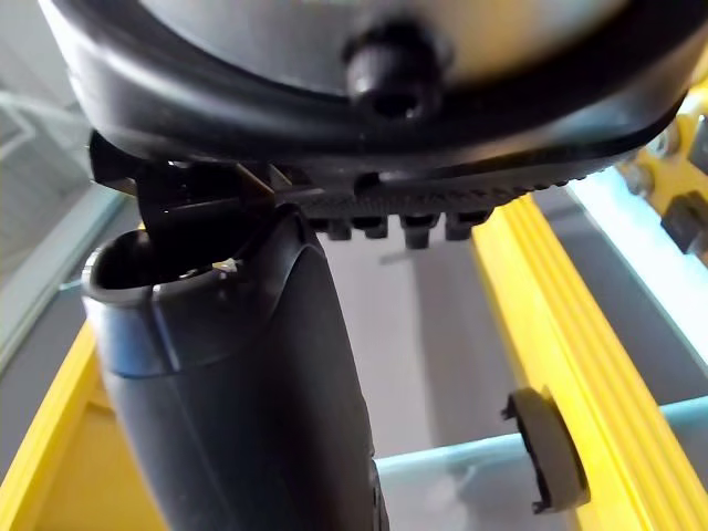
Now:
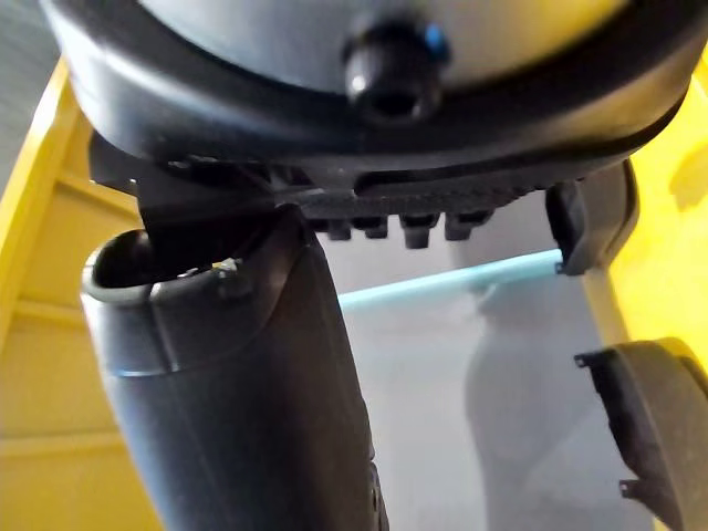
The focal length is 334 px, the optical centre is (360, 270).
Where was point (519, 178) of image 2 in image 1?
on the gripper
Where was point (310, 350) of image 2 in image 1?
on the gripper
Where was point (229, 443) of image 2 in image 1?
on the gripper
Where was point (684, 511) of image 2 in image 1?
out of view
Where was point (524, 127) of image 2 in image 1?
on the gripper
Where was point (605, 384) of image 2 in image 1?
on the gripper
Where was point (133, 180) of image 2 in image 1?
on the gripper
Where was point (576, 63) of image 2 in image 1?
on the gripper
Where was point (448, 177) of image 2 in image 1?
on the gripper
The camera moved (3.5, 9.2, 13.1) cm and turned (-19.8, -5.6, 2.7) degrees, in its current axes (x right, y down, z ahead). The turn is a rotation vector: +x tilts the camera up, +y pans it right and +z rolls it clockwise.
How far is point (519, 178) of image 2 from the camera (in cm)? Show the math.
Same point in image 1: it moves with the camera, so can't triangulate
Depth ≈ 6.3 cm
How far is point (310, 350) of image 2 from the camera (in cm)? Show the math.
Same point in image 1: it moves with the camera, so can't triangulate
Depth ≈ 6.8 cm
